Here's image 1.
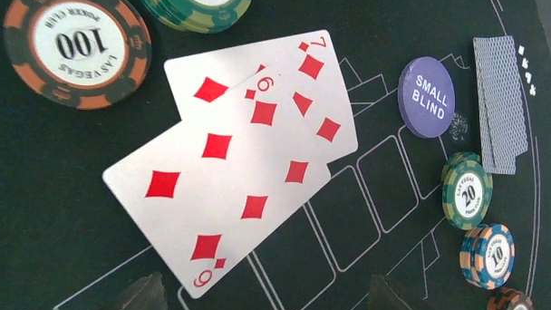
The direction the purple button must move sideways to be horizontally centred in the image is left.
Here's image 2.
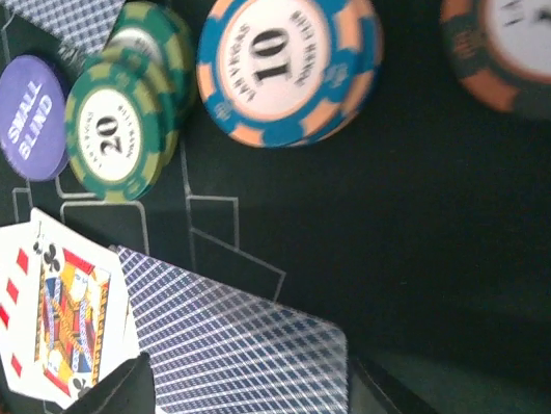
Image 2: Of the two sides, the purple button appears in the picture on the left.
